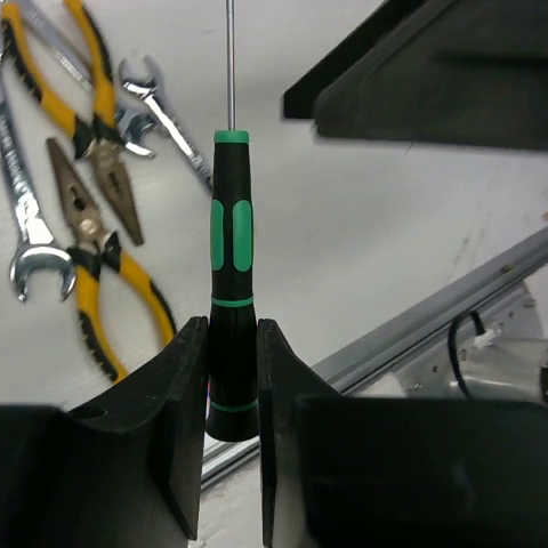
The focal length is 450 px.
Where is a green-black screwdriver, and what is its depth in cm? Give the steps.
Location: (231, 320)
Endpoints: (211, 220), (252, 220)
Span in the image = 252 - 211 = 41 px
Real span ~ 1.2 cm
Distance = focal length * real span / span in the image = 450 * 1.2 / 41 = 13.2 cm
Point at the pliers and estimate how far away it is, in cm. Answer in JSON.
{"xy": [99, 258], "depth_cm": 28.5}
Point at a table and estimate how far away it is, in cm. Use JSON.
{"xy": [371, 230], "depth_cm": 39.8}
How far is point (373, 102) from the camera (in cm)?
12.1
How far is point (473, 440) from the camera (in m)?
0.032
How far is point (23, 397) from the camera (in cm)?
26.9
